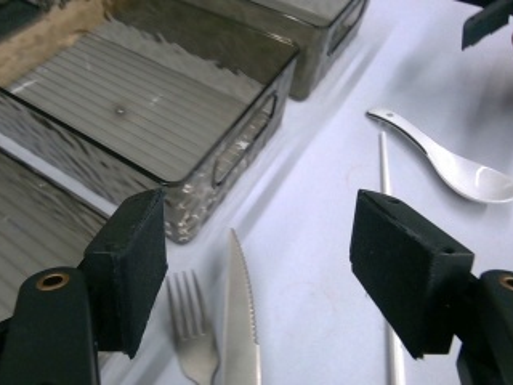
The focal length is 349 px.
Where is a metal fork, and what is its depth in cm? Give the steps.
Position in the image: (191, 329)
Endpoints: (173, 331), (212, 325)
Size in pixels = sqrt((212 - 173)^2 + (331 - 325)^2) = 39 px
Real size: about 2.4 cm
Distance from the camera = focal length * real size / size in pixels = 349 * 2.4 / 39 = 21.5 cm
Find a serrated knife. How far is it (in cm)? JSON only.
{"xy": [239, 320], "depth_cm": 20.4}
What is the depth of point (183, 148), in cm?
29.4
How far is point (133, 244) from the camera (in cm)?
7.3
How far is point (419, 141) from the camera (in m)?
0.292
